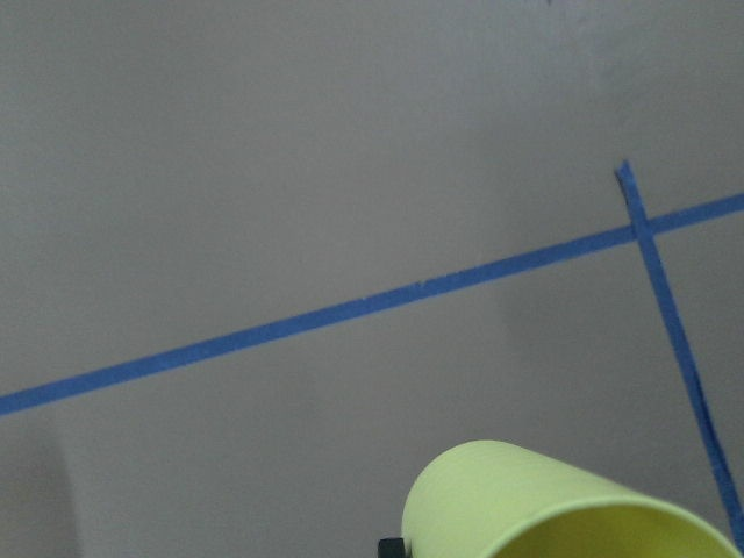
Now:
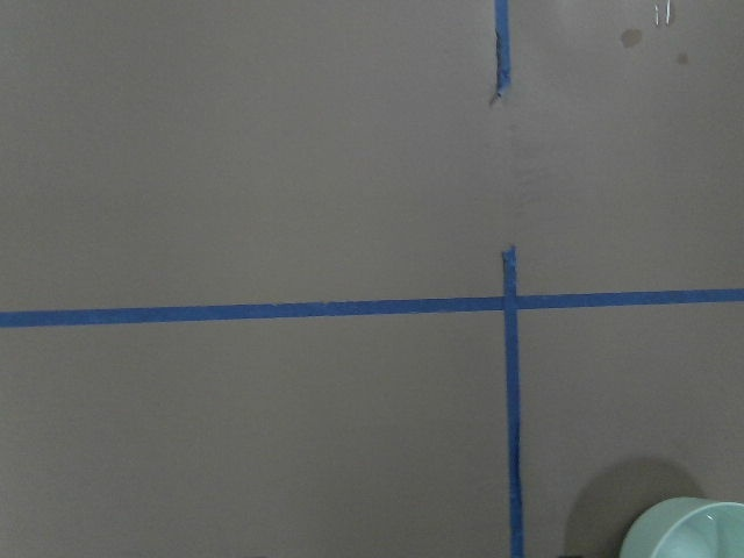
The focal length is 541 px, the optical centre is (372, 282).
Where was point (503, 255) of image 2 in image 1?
[617, 174]
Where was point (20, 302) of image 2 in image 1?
[76, 365]
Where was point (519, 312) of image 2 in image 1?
[655, 238]
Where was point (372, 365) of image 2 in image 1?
[498, 343]
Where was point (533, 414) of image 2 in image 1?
[710, 357]
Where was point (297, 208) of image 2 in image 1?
[361, 182]
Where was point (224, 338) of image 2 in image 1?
[317, 352]
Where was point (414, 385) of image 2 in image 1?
[555, 355]
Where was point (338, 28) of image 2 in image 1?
out of view
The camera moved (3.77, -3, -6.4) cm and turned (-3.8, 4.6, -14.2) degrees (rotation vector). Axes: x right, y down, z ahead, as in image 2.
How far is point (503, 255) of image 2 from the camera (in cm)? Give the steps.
Same point in image 1: (617, 174)
Lens distortion: small
Without the rotation = (617, 174) rotated by (3.8, -4.6, 14.2) degrees = (592, 198)
Shift in x = 592 - 503 = 89 px
Pixels from centre = 592 - 372 = 220 px
Depth = (focal length * move right - pixels from centre * move ahead) / shift = (541 * 3.77 - 220 * (-6.4)) / 89 = (2039.57 - (-1408)) / 89 = 3447.57 / 89 = 38.7 cm
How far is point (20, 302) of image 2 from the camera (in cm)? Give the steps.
Same point in image 1: (76, 365)
Lens distortion: small
Without the rotation = (76, 365) rotated by (3.8, -4.6, 14.2) degrees = (11, 248)
Shift in y = 248 - 302 = -54 px
Pixels from centre = 248 - 282 = -34 px
Depth = (focal length * move down - pixels from centre * move ahead) / shift = (541 * (-3) - (-34) * (-6.4)) / (-54) = (-1623 - 217.6) / (-54) = -1840.6 / (-54) = 34.1 cm
